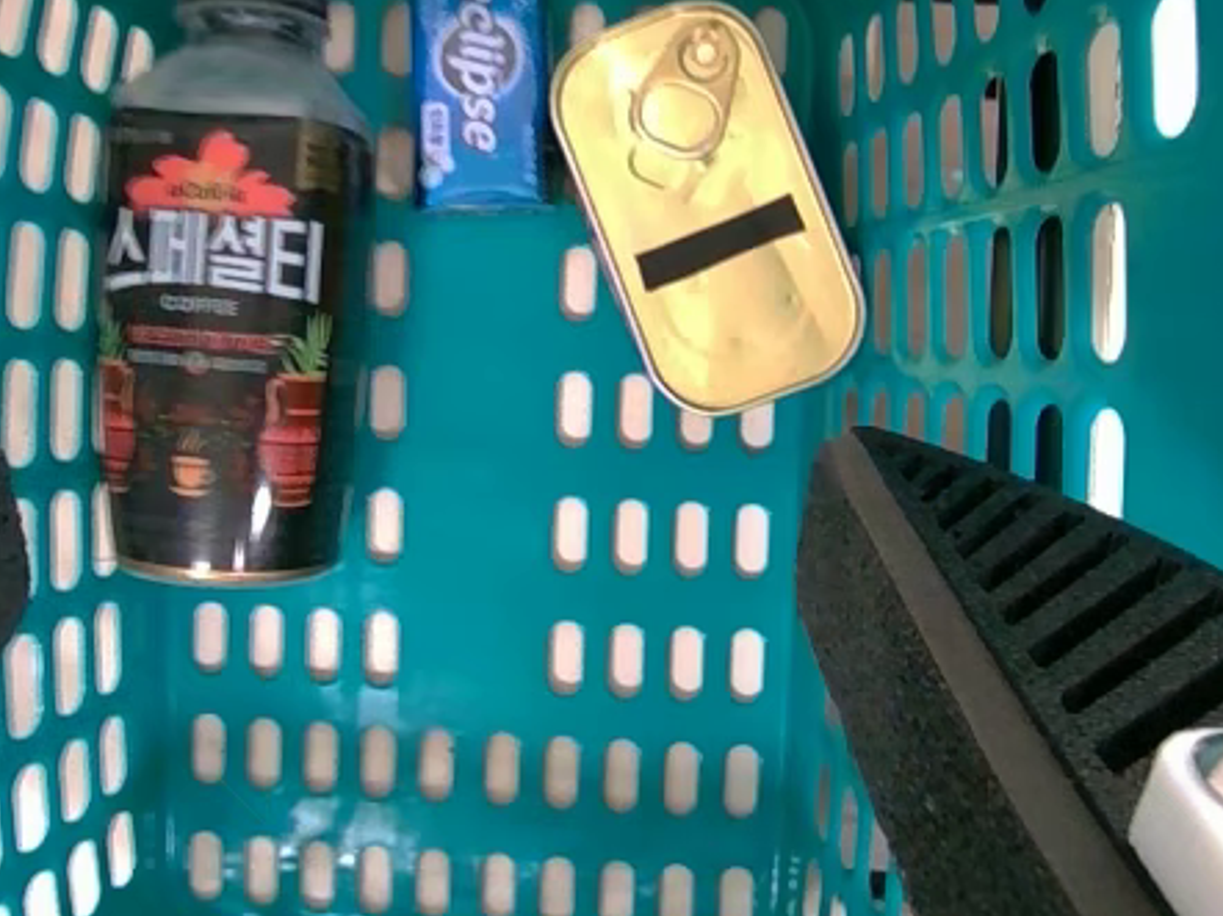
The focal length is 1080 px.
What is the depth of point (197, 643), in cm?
33.0
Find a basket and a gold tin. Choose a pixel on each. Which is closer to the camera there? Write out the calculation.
Basket: at (496, 784), depth ≈ 32.5 cm
Gold tin: at (737, 283), depth ≈ 27.1 cm
Comparison: 27.1 < 32.5
Closer to the camera: gold tin
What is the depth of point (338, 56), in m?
0.320
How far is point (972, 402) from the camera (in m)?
0.229
